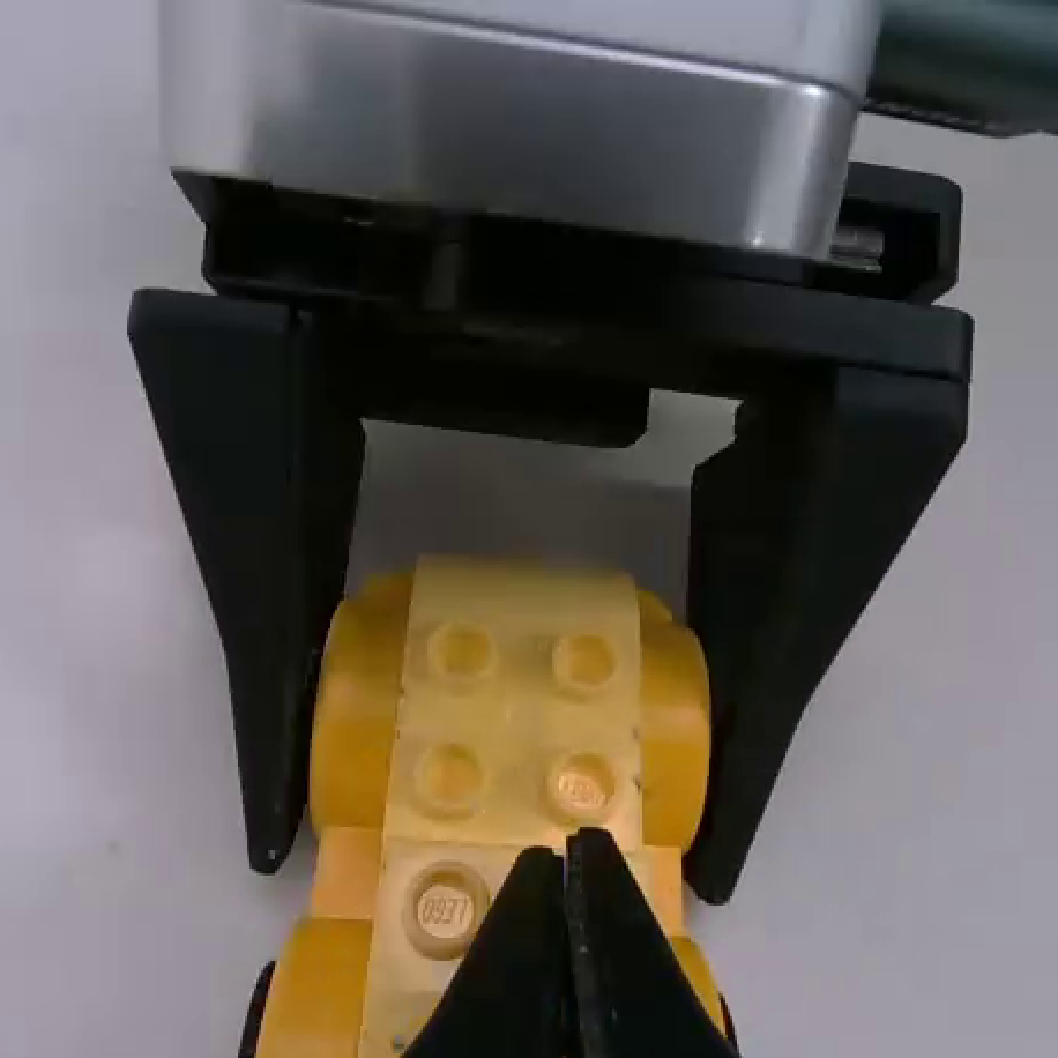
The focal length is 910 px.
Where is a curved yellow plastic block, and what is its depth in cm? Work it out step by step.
Pixel: (315, 1003)
Edge pixels: (267, 1009), (359, 1022)
Size in pixels = sqrt((359 - 267)^2 + (1022 - 1009)^2) = 93 px
Actual size: about 1.1 cm
Depth = focal length * actual size / size in pixels = 910 * 1.1 / 93 = 10.8 cm
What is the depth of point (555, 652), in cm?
12.0
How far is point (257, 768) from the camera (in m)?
0.13
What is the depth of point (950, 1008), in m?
0.14
